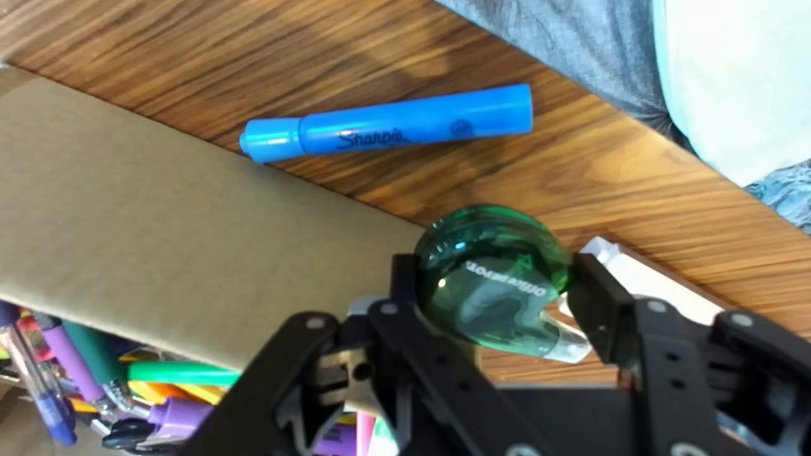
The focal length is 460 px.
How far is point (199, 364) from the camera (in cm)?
19.4
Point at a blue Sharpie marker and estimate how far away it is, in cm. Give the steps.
Pixel: (483, 113)
Opposite edges: (240, 144), (531, 107)
Size in the image = √((531 − 240)² + (144 − 107)²) = 293 px
Real size ≈ 11.9 cm
Depth = focal length × real size ÷ size in the image = 460 × 11.9 ÷ 293 = 18.7 cm
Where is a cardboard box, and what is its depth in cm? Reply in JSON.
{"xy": [173, 244], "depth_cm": 16.2}
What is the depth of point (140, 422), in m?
0.257
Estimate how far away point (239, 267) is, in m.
0.165
